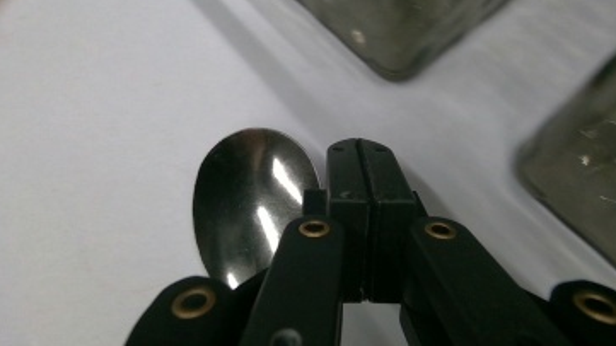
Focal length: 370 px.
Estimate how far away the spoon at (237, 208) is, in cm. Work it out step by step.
Physical size ≈ 3.7 cm
Endpoints: (203, 263), (284, 136)
Size in the image = sqrt((284 - 203)^2 + (263 - 136)^2) = 151 px
Depth = focal length * physical size / size in the image = 370 * 3.7 / 151 = 9.1 cm
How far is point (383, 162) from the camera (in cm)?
8.7
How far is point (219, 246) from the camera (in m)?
0.09
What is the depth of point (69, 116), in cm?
13.0
